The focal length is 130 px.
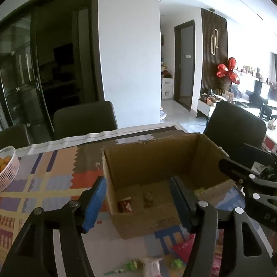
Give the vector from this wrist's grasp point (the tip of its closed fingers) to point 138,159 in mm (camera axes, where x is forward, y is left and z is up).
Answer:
(157, 0, -5)

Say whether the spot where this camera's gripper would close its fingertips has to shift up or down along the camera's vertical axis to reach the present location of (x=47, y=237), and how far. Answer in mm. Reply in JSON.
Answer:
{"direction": "down", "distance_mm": 18}

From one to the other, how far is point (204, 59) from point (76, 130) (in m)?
2.405

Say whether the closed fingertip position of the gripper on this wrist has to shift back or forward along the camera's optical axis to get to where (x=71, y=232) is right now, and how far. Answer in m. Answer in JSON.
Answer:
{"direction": "back", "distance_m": 0.077}

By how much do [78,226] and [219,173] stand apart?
277mm

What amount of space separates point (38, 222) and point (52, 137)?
175.3 centimetres

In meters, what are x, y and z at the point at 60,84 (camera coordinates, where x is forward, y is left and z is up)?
(1.236, 0.900, 0.639)

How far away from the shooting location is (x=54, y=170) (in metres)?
0.399

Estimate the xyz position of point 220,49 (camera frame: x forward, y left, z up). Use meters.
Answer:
(1.723, -1.573, 1.742)

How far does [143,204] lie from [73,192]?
208 mm

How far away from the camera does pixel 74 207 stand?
71 millimetres

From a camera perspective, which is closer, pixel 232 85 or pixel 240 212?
pixel 240 212

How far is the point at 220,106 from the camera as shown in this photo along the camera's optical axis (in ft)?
2.217

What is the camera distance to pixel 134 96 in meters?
1.315

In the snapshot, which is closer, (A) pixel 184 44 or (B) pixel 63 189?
(B) pixel 63 189

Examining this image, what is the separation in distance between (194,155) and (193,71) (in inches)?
101.71

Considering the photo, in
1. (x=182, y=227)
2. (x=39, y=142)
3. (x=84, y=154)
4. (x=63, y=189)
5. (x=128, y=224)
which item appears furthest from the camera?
(x=39, y=142)

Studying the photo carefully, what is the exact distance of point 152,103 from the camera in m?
1.401

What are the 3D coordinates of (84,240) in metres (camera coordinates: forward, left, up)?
(0.211, 0.124, -0.230)

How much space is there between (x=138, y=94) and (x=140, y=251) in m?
1.313

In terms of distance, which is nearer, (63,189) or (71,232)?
(71,232)

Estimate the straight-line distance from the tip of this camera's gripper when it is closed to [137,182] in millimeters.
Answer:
214

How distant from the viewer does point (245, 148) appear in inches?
5.72

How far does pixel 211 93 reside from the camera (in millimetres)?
2077

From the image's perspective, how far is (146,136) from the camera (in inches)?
22.33

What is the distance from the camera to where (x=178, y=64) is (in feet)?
9.641

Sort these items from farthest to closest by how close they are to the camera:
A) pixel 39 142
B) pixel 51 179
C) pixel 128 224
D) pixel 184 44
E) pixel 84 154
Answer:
pixel 184 44 > pixel 39 142 > pixel 84 154 > pixel 51 179 > pixel 128 224
